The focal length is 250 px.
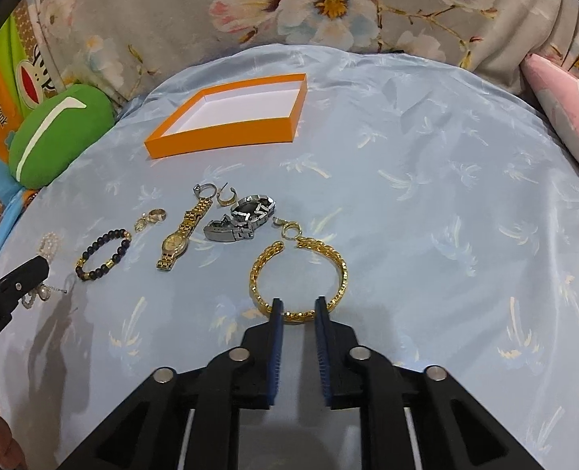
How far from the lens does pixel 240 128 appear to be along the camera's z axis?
262 millimetres

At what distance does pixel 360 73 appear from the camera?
37.5 cm

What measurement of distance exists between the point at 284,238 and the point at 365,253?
0.058m

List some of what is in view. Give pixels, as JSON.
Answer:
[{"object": "gold bangle", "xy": [298, 273]}]

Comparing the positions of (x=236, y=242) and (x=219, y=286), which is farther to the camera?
(x=236, y=242)

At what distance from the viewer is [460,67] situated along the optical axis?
15.30 inches

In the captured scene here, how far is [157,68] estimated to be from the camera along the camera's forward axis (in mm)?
460

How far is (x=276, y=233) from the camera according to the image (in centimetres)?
18.3

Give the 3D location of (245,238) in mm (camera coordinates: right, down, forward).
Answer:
(-33, 3, 183)

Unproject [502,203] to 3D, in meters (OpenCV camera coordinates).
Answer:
(0.205, -0.034, 0.173)

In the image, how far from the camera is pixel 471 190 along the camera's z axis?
7.42 inches

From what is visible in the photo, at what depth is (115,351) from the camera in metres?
0.130

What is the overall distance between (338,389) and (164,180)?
278 mm

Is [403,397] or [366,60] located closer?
[403,397]

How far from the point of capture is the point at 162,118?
41.6 centimetres

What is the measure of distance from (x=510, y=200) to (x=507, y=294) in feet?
0.389

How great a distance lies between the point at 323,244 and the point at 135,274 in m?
0.152
